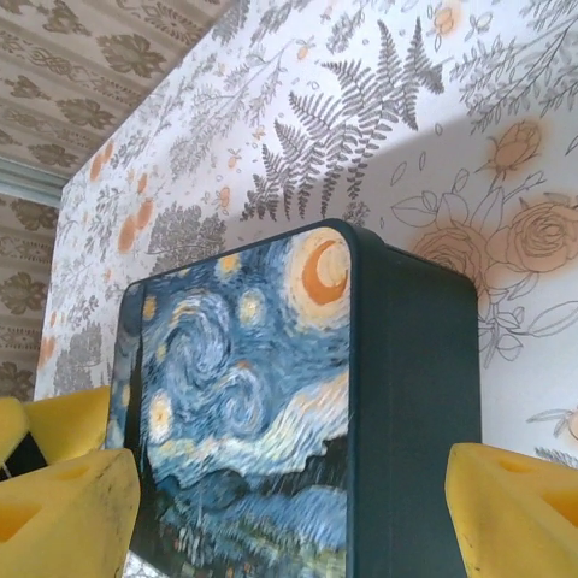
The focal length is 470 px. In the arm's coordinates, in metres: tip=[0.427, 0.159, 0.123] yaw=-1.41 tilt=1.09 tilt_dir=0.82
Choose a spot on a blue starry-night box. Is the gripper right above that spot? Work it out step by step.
Blue starry-night box: pixel (295, 379)
Going straight down, the gripper lands at: (530, 456)
Gap right in the picture ≈ -0.034 m
Gap up in the picture ≈ 0.025 m
Picture right, in the arm's axes = (cos(yaw), sin(yaw)) = (cos(-1.41), sin(-1.41)) = (0.160, -0.987)
Picture up, in the arm's axes = (-sin(yaw), cos(yaw)) = (0.987, 0.160)
Move = gap right × picture right + gap up × picture up = -0.034 × (0.160, -0.987) + 0.025 × (0.987, 0.160) = (0.019, 0.038) m
New position = tip + move = (0.427, 0.159) + (0.019, 0.038) = (0.446, 0.197) m
Distance to move = √(0.019² + 0.038²) = 0.042 m
Lined up (within 0.02 m)? 0.042 ≥ 0.02, so no
